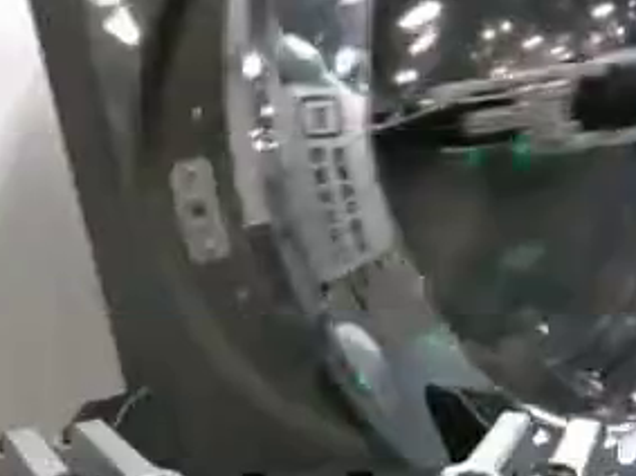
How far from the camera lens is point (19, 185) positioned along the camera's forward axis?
139.8cm

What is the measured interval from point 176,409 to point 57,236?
2.953 ft

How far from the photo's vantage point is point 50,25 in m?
0.601

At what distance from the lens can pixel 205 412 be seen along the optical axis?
0.615m

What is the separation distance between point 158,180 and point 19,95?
0.959 m

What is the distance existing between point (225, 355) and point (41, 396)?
91.9cm

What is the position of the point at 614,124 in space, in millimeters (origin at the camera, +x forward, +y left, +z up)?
(365, -141, 54)

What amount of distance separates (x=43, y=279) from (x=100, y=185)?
88.3 cm

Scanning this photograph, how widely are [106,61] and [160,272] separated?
17.8 cm

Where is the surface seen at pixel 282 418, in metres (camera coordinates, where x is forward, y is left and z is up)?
(0.627, 0.032, -0.152)

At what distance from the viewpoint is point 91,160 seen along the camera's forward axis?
23.78 inches

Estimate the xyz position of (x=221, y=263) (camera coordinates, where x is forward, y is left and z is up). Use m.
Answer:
(0.603, 0.080, -0.021)

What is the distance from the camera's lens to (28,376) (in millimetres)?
1383

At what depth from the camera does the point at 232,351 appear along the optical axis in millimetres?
619

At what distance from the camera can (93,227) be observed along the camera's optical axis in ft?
1.999

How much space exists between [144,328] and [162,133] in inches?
6.41

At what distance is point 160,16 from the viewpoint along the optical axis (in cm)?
59.6

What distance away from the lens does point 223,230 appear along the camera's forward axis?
0.599 meters
